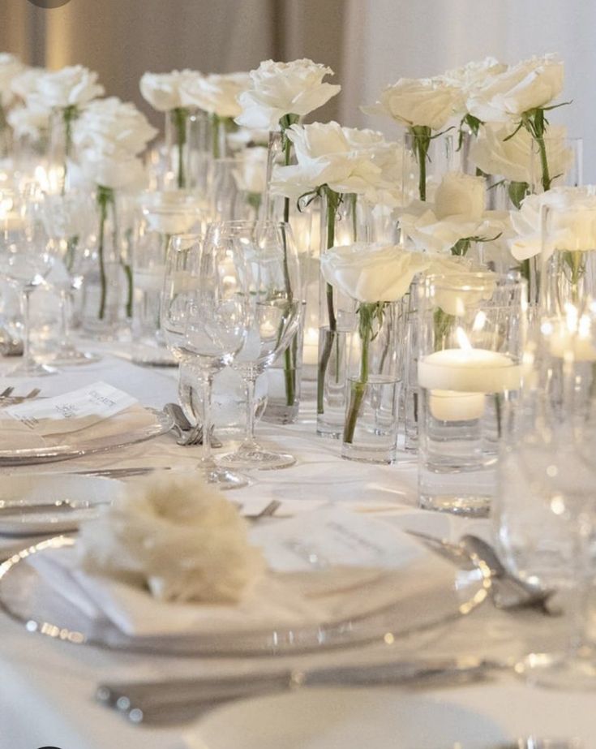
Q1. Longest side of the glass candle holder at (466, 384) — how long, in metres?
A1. Approx. 0.184 metres.

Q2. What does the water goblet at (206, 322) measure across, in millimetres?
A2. Approx. 70 millimetres.

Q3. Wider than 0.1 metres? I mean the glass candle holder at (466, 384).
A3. No.

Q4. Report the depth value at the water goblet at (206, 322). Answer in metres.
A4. Approx. 1.557 metres.

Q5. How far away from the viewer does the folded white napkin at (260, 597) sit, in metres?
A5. Approx. 1.162 metres.

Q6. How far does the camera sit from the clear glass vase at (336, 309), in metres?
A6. Approx. 1.780 metres.

